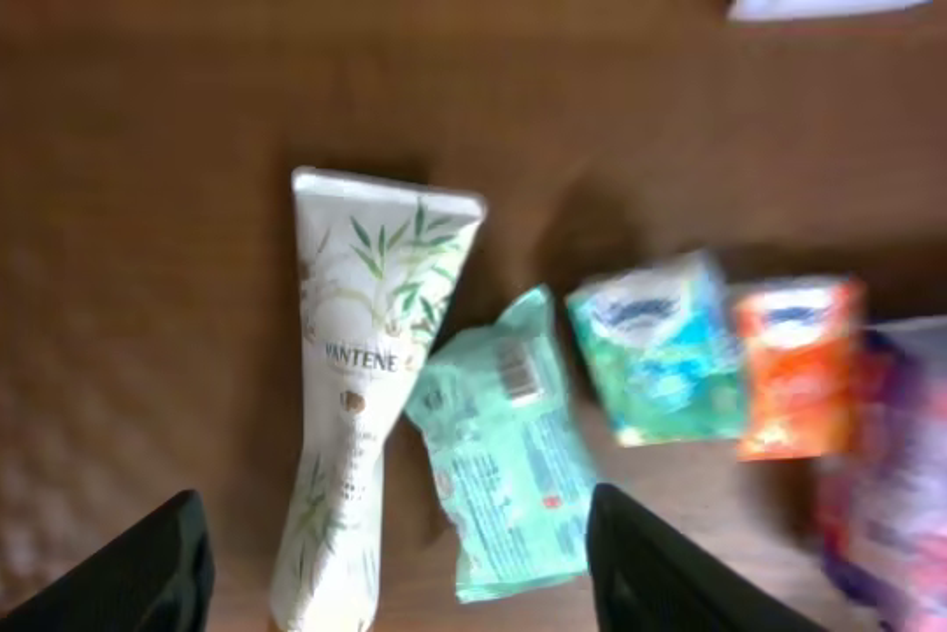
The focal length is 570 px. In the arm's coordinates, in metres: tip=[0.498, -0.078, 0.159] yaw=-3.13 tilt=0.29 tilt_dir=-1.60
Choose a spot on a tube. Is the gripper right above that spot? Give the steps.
Tube: at (367, 404)
Where the gripper would land: (394, 352)
Gap right in the picture ≈ -0.010 m
Gap up in the picture ≈ -0.019 m
Picture right, in the arm's axes = (cos(yaw), sin(yaw)) = (cos(-3.13), sin(-3.13)) = (-1.000, -0.012)
Picture up, in the arm's axes = (-sin(yaw), cos(yaw)) = (0.012, -1.000)
Move = gap right × picture right + gap up × picture up = -0.010 × (-1.000, -0.012) + (-0.019) × (0.012, -1.000) = (0.010, 0.019) m
New position = tip + move = (0.498, -0.078) + (0.010, 0.019) = (0.508, -0.059) m
Distance to move = √(0.010² + 0.019²) = 0.021 m
Lined up (within 0.02 m)? 0.021 ≥ 0.02, so no
